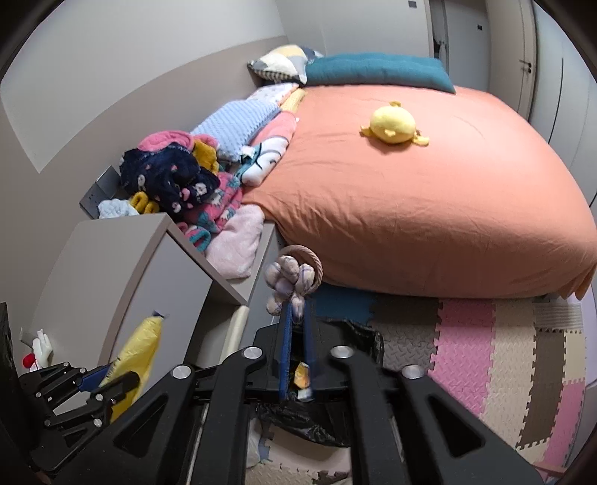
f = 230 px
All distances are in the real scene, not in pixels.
line length pixel (256, 87) to pixel (433, 290) ... 169.2 centimetres.
pixel (236, 384) depth ... 6.1 centimetres.
pixel (367, 113) depth from viewpoint ... 94.4 centimetres.
pixel (433, 290) vs pixel (111, 284) depth delta ... 52.0 centimetres.
spatial distance pixel (236, 384) to pixel (111, 284) ... 31.7 centimetres.
